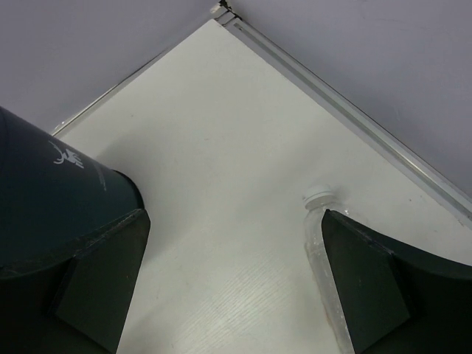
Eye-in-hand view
Copying the photo's arrangement of the metal strip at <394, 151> and the white cap at <320, 193> onto a shelf, which side would the metal strip occupy, left or right? -> Right
Would denying that the white cap at <320, 193> is to the right of the metal strip be a mistake? -> No
